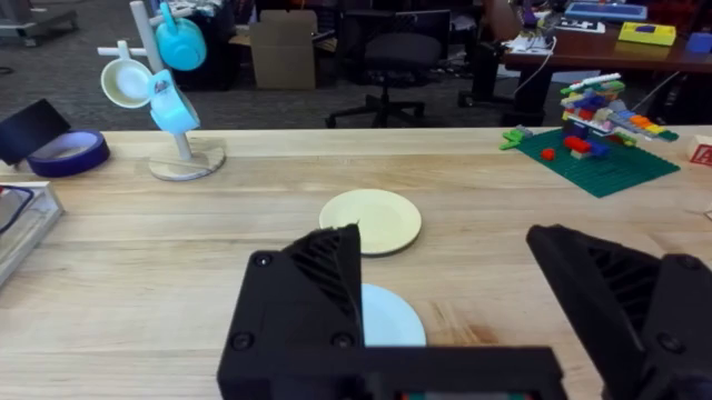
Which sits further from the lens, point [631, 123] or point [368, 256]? point [631, 123]
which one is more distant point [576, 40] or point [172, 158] point [576, 40]
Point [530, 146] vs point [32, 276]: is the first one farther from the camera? yes
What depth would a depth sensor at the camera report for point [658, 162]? about 22.3 inches
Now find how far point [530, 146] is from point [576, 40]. about 44.4 inches
